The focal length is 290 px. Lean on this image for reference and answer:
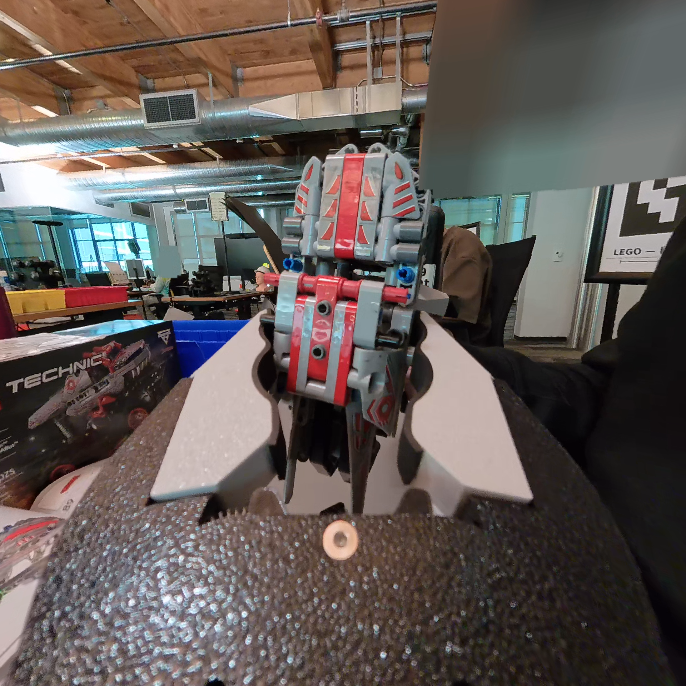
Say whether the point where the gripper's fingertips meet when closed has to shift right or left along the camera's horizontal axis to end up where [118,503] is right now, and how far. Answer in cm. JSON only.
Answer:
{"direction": "left", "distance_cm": 4.6}

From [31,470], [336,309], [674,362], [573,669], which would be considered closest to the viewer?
[573,669]

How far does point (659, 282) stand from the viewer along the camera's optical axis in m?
0.26

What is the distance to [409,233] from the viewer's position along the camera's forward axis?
107 millimetres

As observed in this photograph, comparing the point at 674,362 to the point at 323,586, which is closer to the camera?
the point at 323,586

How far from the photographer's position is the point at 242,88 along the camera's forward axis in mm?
3619

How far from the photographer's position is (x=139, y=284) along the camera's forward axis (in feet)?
14.45

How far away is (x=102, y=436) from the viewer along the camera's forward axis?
32.6 cm

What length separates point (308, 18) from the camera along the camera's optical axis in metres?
2.26

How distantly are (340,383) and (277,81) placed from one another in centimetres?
480.7

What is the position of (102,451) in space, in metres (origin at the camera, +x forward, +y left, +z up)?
(0.327, 0.273, -0.123)

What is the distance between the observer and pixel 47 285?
1872mm

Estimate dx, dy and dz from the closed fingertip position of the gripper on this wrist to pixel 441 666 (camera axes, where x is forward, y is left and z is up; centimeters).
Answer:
(-11.5, -1.3, -5.7)

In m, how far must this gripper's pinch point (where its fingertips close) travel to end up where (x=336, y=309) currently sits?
0.04

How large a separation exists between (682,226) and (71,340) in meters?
0.61

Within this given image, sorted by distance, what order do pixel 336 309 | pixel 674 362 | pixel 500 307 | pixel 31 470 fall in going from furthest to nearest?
pixel 500 307, pixel 31 470, pixel 674 362, pixel 336 309

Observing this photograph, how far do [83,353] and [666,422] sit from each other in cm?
53.9

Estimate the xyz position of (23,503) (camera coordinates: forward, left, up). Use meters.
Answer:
(0.252, 0.280, -0.141)

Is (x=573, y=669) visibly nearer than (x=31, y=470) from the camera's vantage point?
Yes

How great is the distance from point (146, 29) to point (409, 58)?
2.83 meters

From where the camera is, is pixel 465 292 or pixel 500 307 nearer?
pixel 465 292

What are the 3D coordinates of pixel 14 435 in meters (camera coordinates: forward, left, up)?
(0.245, 0.280, -0.079)

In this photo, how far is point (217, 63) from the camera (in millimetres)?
3180

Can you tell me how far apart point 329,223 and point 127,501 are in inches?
4.06

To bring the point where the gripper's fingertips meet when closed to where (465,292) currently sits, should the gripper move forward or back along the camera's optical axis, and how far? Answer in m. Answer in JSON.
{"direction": "forward", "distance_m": 0.932}

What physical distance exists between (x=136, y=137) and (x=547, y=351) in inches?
218.77

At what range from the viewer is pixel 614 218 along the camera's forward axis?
581mm
